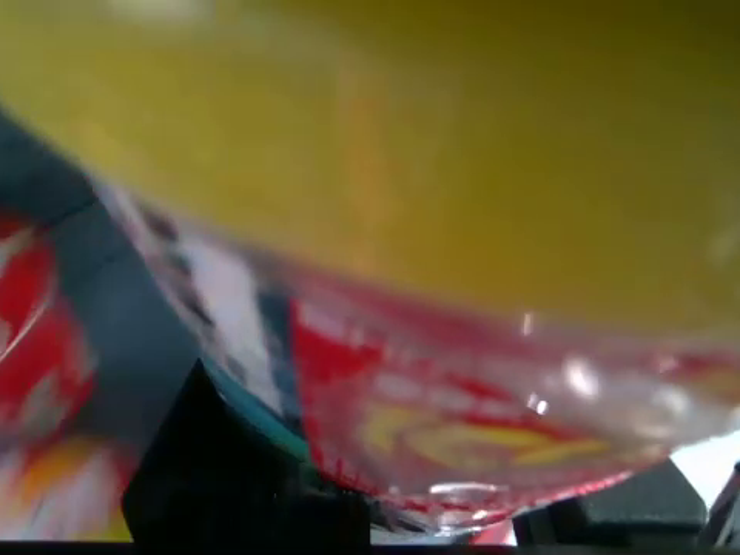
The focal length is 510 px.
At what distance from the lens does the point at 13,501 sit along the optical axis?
0.16 meters

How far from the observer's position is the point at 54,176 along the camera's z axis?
27.7cm

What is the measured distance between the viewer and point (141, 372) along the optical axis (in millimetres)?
305

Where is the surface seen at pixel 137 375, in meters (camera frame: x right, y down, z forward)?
(-0.144, 0.061, 0.303)

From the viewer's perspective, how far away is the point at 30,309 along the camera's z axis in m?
0.21

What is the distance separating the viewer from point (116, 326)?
31.7 centimetres

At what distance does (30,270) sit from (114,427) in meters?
0.12

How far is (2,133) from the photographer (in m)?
0.24

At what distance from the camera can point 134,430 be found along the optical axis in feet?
0.95

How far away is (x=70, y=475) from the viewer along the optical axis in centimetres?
17.1

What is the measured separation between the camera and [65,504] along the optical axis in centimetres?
16.5

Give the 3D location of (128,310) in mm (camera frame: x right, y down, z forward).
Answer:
(-160, 22, 324)

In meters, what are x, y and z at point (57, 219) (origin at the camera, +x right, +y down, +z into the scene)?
(-0.190, -0.035, 0.294)
